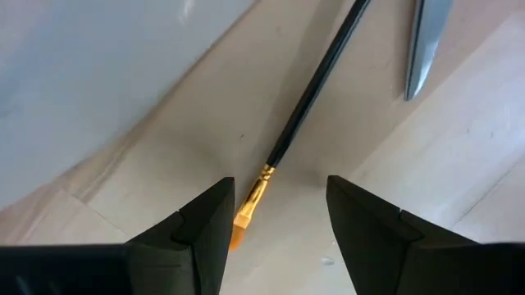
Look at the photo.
Suppose a caption reads 'the scissor blade near column 426, row 41 appears on the right side of the thin dark brush near column 308, row 97'. Is the caption correct? yes
In an unmirrored copy of the camera image, which side of the thin dark brush near column 308, row 97 would the scissor blade near column 426, row 41 appear on: left or right? right
